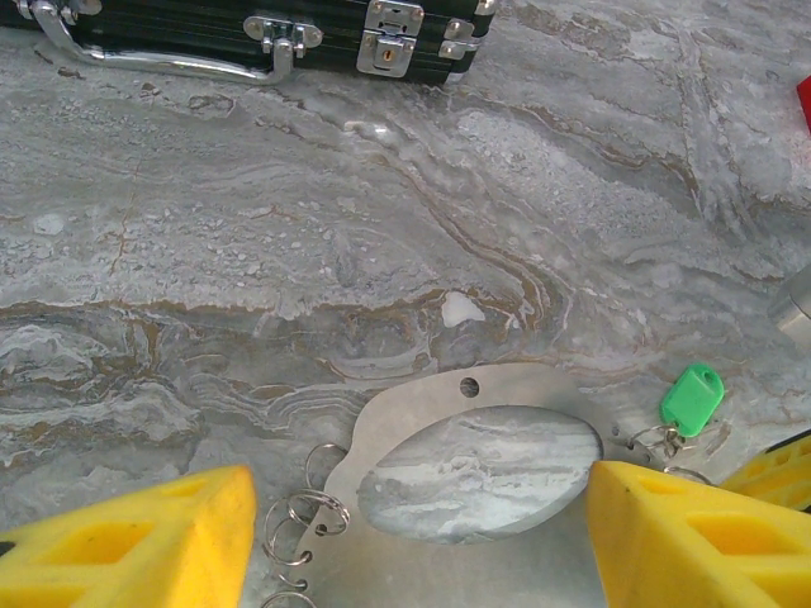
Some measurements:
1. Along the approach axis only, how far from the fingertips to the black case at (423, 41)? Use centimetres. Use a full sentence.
The remaining forward travel before the fingers are even with the black case at (423, 41) is 21.4 cm.
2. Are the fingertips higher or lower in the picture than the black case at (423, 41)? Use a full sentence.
In the picture, the fingertips appear lower than the black case at (423, 41).
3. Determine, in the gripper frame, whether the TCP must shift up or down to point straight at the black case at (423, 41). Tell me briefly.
The gripper should go up.
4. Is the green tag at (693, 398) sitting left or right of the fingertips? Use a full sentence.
From the hand's current position, the green tag at (693, 398) is to the right.
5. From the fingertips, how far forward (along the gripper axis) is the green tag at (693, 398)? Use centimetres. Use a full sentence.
The forward distance from the fingertips along the approach axis to the green tag at (693, 398) is 13.8 cm.
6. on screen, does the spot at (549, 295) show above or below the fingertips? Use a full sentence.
In the photo, the spot at (549, 295) is above the fingertips.
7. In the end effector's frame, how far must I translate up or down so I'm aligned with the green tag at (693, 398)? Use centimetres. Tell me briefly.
Move the gripper 7.9 cm down.
